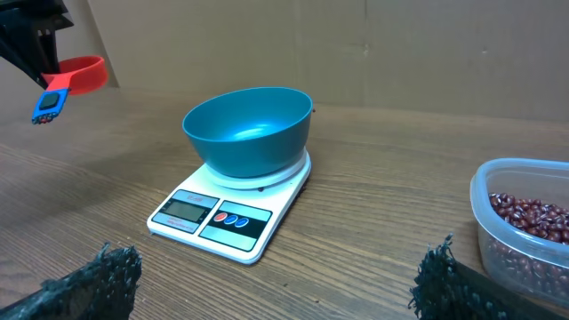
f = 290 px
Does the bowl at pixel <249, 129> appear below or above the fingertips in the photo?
Above
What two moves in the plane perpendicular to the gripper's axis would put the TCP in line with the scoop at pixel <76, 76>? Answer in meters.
Left 0.226m, up 0.024m
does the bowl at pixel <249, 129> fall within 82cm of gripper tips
Yep
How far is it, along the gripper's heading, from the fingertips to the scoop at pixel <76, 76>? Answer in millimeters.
About 248mm
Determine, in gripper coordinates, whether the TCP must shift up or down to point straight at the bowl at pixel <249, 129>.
Down
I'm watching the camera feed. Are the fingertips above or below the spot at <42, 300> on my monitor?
Above
